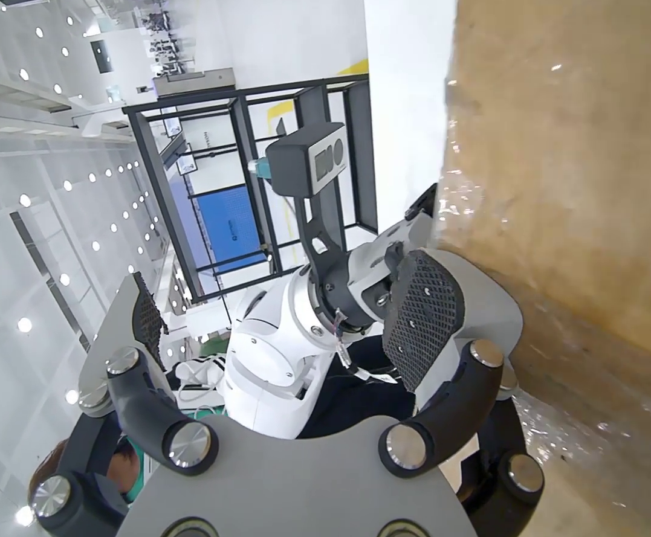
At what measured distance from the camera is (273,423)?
11.97 inches

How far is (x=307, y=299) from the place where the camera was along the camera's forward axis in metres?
0.214

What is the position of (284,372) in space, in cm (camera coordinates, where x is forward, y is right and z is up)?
(25.6, -4.0, -9.2)

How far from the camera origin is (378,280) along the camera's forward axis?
0.597 ft

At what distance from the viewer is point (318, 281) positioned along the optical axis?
0.210 meters

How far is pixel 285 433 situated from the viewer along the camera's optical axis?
31.9 cm

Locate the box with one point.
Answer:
(584, 179)

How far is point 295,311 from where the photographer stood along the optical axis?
0.732 ft

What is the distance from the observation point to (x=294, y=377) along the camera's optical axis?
25.5 cm

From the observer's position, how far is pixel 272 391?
284 millimetres
